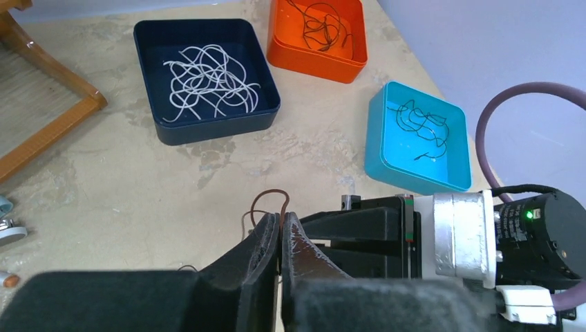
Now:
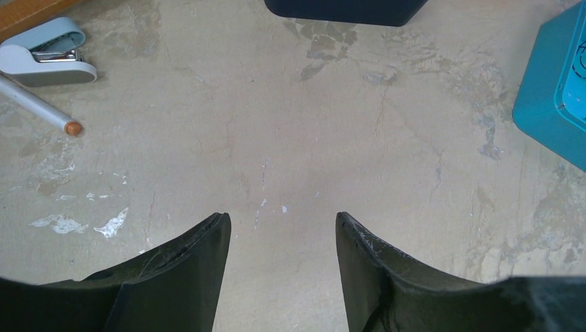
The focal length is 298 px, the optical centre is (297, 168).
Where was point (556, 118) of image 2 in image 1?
[386, 169]
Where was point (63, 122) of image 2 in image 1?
[2, 279]
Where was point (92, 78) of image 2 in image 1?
[23, 236]
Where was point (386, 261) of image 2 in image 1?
on the gripper
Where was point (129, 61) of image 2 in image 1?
[54, 212]
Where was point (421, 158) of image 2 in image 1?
hidden
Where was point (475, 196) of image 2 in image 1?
hidden
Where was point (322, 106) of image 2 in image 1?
[218, 205]
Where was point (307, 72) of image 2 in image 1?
[202, 182]
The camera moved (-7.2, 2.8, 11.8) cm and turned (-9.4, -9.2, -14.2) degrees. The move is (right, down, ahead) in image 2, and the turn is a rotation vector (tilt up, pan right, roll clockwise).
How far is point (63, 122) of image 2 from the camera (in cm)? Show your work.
In image 1: (2, 279)
Lens distortion: small
Without the rotation = (2, 279) rotated by (9.4, 9.2, 14.2) degrees = (81, 158)
Disparity in y = 158 - 122 = 36 px
Pixels from centre = 158 - 168 = -10 px
Depth = (focal length × move down - pixels from centre × move ahead) / disparity = (298 × 2.8 - (-10) × 11.8) / 36 = (834.4 - (-118)) / 36 = 952.4 / 36 = 26.5 cm
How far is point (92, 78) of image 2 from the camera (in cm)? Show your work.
In image 1: (23, 236)
Lens distortion: small
Without the rotation = (23, 236) rotated by (9.4, 9.2, 14.2) degrees = (100, 127)
Disparity in y = 127 - 78 = 49 px
Pixels from centre = 127 - 168 = -41 px
Depth = (focal length × move down - pixels from centre × move ahead) / disparity = (298 × 2.8 - (-41) × 11.8) / 49 = (834.4 - (-483.8)) / 49 = 1318.2 / 49 = 26.9 cm
